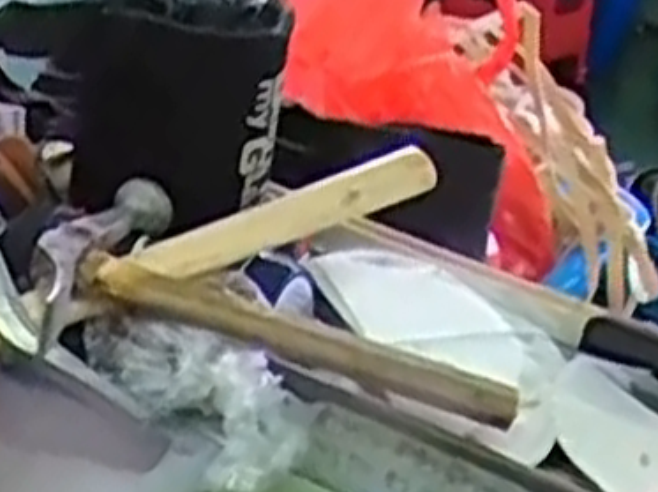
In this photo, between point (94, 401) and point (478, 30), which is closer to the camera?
point (94, 401)

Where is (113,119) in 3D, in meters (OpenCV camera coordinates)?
(-0.104, -0.061, 0.625)

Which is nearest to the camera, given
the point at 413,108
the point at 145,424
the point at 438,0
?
the point at 145,424

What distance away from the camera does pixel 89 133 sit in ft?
2.126

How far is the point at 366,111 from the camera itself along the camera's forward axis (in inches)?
39.80

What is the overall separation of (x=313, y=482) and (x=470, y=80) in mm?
478

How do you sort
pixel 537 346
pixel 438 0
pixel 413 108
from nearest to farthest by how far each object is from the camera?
pixel 537 346 < pixel 413 108 < pixel 438 0

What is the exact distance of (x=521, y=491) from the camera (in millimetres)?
542

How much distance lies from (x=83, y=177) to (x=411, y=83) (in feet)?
1.318

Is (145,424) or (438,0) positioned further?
(438,0)

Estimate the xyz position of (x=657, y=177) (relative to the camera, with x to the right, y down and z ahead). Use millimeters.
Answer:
(539, -113, 2104)

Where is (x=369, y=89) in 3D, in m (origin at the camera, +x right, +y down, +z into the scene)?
(0.033, -0.126, 1.034)

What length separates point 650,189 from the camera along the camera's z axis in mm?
2115

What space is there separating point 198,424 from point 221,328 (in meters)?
0.044

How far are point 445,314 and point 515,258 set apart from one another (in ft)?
1.324

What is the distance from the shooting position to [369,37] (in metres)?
1.137

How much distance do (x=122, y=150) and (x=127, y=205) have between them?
28 millimetres

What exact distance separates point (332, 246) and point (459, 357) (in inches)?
3.93

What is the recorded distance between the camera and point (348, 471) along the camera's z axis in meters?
0.588

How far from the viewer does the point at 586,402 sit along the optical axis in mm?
605

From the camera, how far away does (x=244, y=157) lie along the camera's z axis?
0.662 metres

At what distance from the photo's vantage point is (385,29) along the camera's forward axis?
1.131 metres

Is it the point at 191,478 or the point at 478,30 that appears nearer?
the point at 191,478
